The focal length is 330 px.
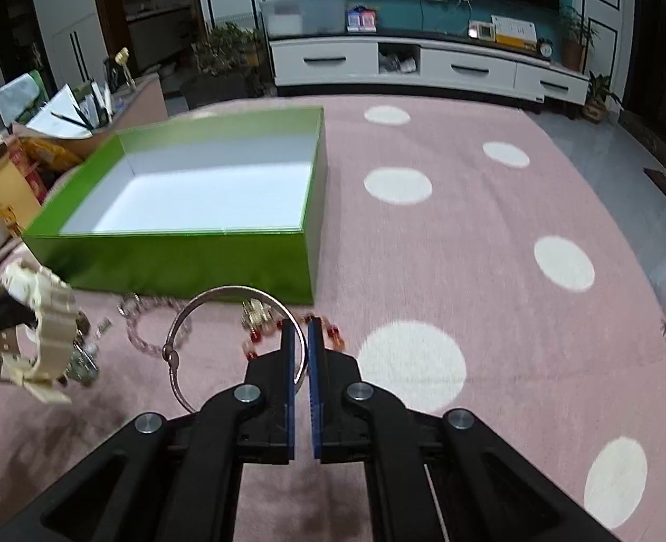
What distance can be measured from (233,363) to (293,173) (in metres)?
0.229

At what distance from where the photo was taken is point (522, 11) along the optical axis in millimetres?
1301

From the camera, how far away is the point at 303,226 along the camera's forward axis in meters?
0.184

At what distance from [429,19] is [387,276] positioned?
2065 millimetres

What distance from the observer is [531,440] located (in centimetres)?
15.7

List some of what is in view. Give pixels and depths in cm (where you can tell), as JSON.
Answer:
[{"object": "TV cabinet", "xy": [414, 61], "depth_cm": 154.2}, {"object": "silver bangle", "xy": [181, 330]}, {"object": "pink bead bracelet", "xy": [144, 320]}, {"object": "red bead bracelet", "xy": [334, 335]}]

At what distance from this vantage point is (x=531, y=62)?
134.7 cm

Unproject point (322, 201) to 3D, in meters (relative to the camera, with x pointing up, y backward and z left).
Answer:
(0.063, -0.292, 0.009)

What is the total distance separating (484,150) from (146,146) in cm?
44.8

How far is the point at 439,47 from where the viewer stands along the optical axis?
139.6cm

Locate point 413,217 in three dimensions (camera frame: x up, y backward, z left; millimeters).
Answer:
(50, -298, -76)

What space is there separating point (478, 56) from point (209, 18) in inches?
66.78

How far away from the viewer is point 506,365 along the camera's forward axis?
195mm

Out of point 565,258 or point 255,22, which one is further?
point 255,22

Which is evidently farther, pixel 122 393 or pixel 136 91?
pixel 136 91

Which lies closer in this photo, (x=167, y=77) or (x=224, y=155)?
(x=224, y=155)

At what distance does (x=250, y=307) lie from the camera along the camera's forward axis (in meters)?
0.225

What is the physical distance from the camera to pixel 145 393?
0.615 feet
